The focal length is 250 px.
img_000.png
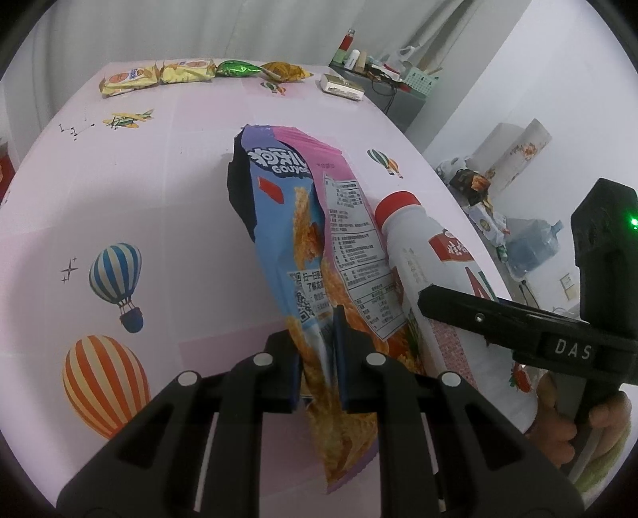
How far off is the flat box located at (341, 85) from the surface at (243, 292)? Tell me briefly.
About 40.4 centimeters, straight-line.

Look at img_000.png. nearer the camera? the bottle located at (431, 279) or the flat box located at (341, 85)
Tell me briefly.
The bottle, by the look of it.

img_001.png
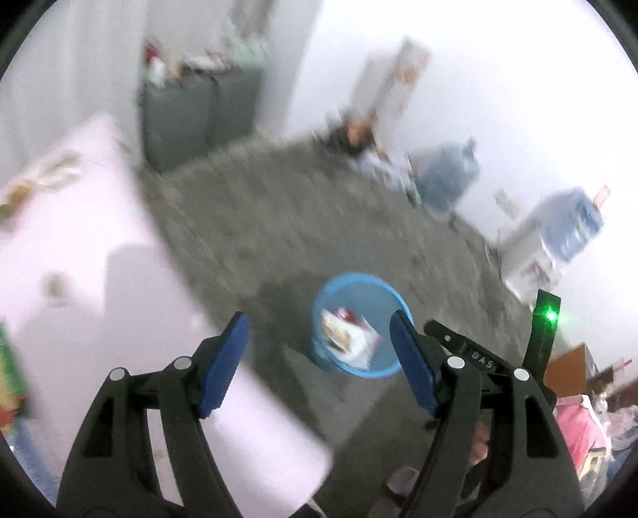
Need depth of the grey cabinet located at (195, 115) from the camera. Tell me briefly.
That's 79.7 centimeters.

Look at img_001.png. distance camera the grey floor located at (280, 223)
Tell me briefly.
The depth is 91.6 centimeters.

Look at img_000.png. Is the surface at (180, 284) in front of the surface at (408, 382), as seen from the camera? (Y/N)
N

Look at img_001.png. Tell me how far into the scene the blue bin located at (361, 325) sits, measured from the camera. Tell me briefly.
66.4 centimeters from the camera.

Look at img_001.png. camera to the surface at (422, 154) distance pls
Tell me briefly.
Roughly 130.8 centimeters.

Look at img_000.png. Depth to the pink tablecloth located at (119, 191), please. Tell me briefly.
Roughly 14.1 centimeters.

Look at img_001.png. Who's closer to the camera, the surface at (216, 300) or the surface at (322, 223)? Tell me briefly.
It looks like the surface at (216, 300) is nearer.

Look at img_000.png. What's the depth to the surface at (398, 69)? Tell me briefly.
About 99.3 centimeters from the camera.

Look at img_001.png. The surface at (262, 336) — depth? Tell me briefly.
It's 65.5 centimeters away.

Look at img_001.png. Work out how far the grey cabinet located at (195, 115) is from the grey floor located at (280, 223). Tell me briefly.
About 59.0 centimeters apart.

